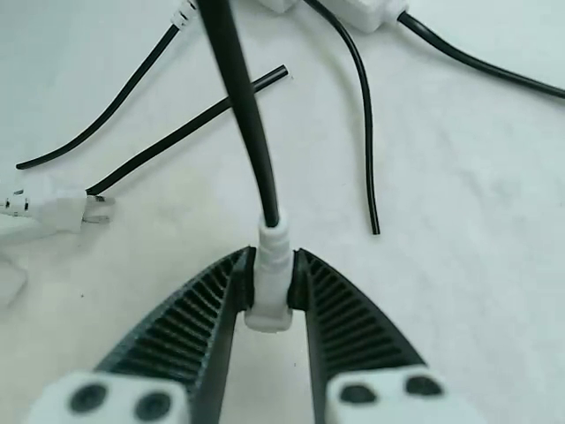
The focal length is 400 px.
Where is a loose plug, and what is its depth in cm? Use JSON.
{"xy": [56, 211], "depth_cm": 20.4}
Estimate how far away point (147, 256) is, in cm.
20.4
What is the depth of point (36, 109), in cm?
24.7
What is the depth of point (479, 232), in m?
0.168
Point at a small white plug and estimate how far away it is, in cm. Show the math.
Position in the image: (269, 296)
Edges: (254, 267), (292, 273)
Span in pixels = sqrt((292 - 254)**2 + (273 - 267)**2) = 38 px
True span ~ 1.2 cm
Distance = focal length * true span / span in pixels = 400 * 1.2 / 38 = 12.6 cm
